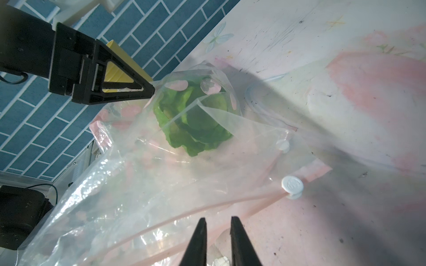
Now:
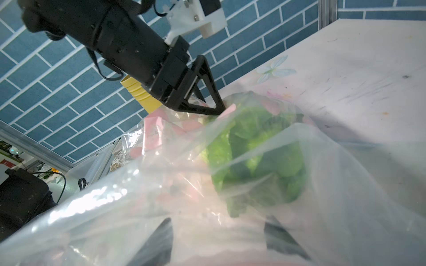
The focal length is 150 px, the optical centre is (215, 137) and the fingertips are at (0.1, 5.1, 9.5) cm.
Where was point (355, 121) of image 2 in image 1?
[273, 62]
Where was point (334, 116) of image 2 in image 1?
[261, 63]
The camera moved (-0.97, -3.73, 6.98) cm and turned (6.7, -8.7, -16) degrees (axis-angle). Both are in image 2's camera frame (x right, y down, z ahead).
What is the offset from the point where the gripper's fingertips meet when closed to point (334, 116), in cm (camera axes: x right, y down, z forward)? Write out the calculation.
Same point in image 1: (261, 63)
Lens distortion: small
With the camera's turn undone = (261, 63) rotated by (-6.7, 8.7, 16) degrees = (301, 98)
Disparity in x = 301 − 334 = -33 px
Pixels from centre = 301 − 215 = 86 px
Depth = (focal length × move right − pixels from centre × move ahead) ÷ disparity = (150 × (-0.97) − 86 × 6.98) ÷ (-33) = (-145.5 − 600.28) ÷ (-33) = -745.78 ÷ (-33) = 22.6 cm
Right of the camera ≈ 18.1 cm
Down from the camera ≈ -3.0 cm
From the fingertips = (right, down, depth) − fingertips = (18.1, -3.0, 22.6) − (0.1, 5.1, 9.5) = (18.0, -8.1, 13.1) cm
Between the fingers? no
